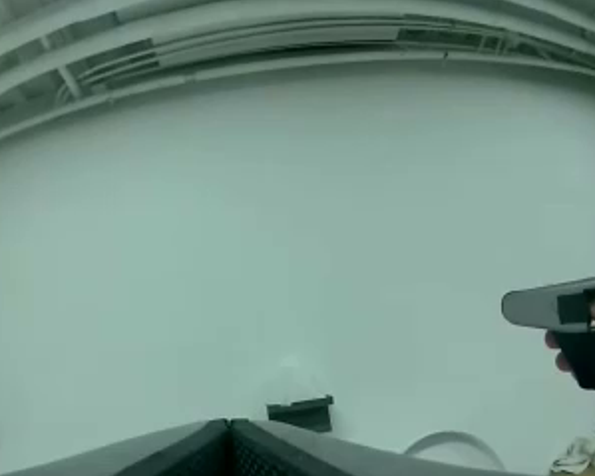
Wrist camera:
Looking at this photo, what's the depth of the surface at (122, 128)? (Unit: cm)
140.4 centimeters
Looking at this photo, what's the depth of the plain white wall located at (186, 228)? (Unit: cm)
113.5 centimeters
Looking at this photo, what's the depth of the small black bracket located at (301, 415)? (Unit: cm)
84.0 centimeters
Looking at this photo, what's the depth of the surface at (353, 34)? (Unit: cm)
164.0 centimeters
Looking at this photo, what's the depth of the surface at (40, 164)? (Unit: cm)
128.0 centimeters
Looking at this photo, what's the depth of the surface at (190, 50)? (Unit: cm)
146.7 centimeters
